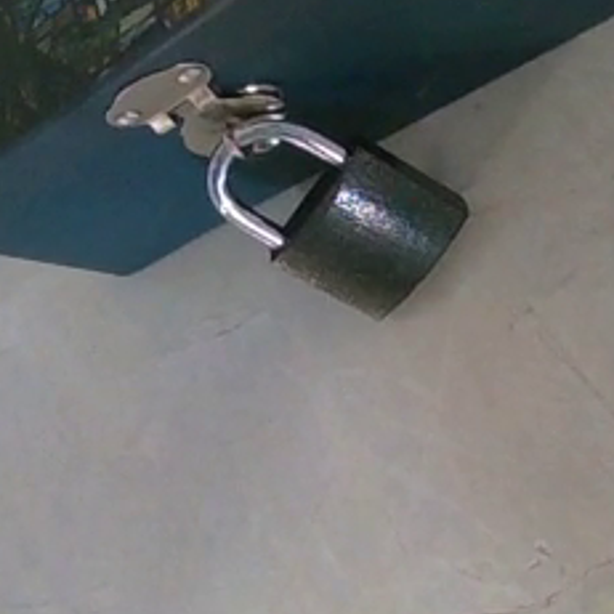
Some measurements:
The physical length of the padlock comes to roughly 2 in.
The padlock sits 8 in from the camera.
